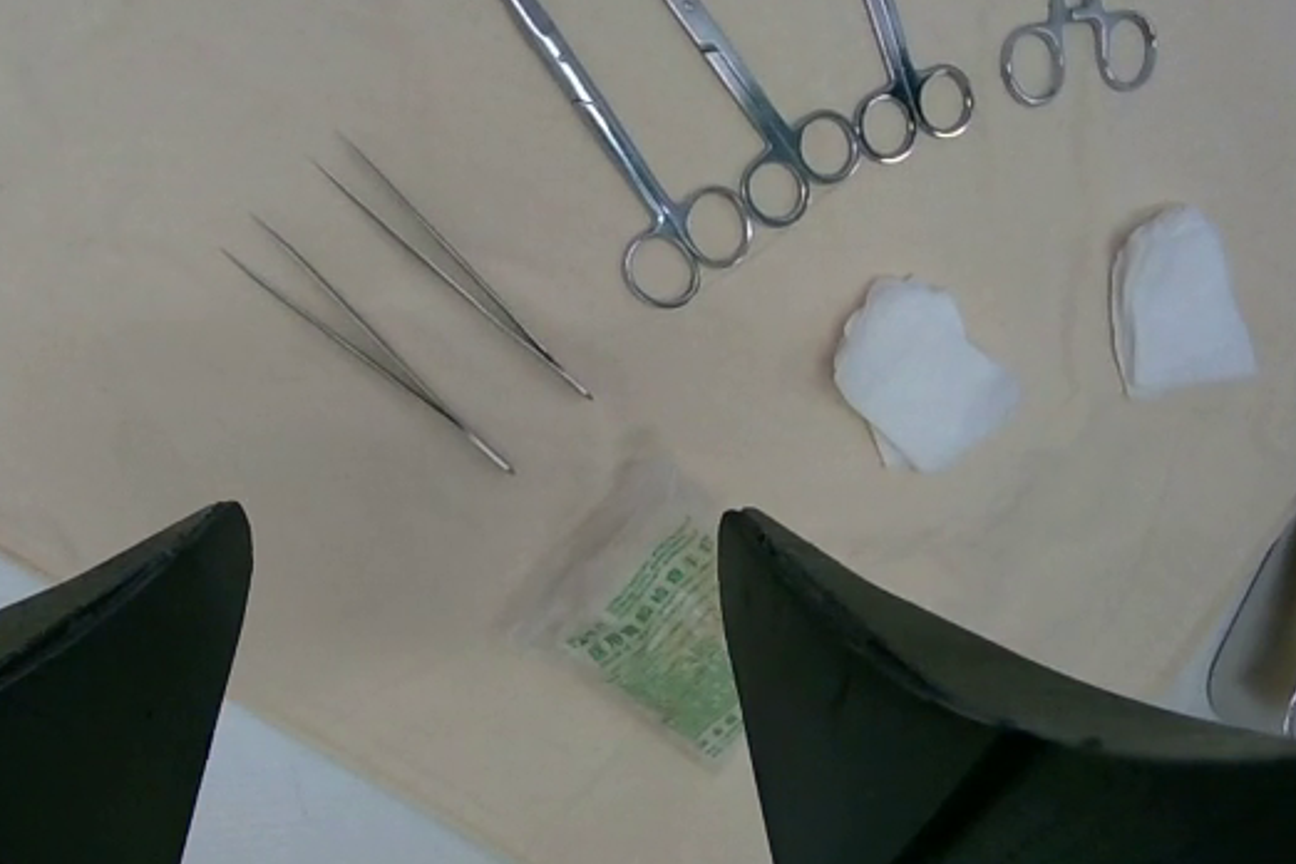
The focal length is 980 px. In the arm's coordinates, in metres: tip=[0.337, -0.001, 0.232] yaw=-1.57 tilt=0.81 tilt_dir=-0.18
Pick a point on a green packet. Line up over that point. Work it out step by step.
Green packet: at (626, 599)
Where the gripper would land: (401, 405)
Gap right in the image ≈ 0.081 m
Gap up in the image ≈ -0.070 m
Image right, in the arm's axes = (cos(yaw), sin(yaw)) = (cos(-1.57), sin(-1.57)) = (0.001, -1.000)
Image up, in the arm's axes = (-sin(yaw), cos(yaw)) = (1.000, 0.001)
Move = gap right × image right + gap up × image up = 0.081 × (0.001, -1.000) + (-0.070) × (1.000, 0.001) = (-0.070, -0.081) m
Goal = tip + move = (0.337, -0.001) + (-0.070, -0.081) = (0.267, -0.082) m
Length of the move = √((-0.070)² + (-0.081)²) = 0.107 m
Lined up before moving (within 0.02 m)? 0.107 ≥ 0.02, so no
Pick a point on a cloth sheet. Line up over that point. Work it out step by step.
Cloth sheet: at (40, 40)
Where the gripper would land: (401, 405)
Gap right in the image ≈ -0.119 m
Gap up in the image ≈ 0.122 m
Image right, in the arm's axes = (cos(yaw), sin(yaw)) = (cos(-1.57), sin(-1.57)) = (0.001, -1.000)
Image up, in the arm's axes = (-sin(yaw), cos(yaw)) = (1.000, 0.001)
Move = gap right × image right + gap up × image up = -0.119 × (0.001, -1.000) + 0.122 × (1.000, 0.001) = (0.122, 0.119) m
Goal = tip + move = (0.337, -0.001) + (0.122, 0.119) = (0.459, 0.118) m
Length of the move = √(0.122² + 0.119²) = 0.170 m
Lined up before moving (within 0.02 m)? 0.170 ≥ 0.02, so no
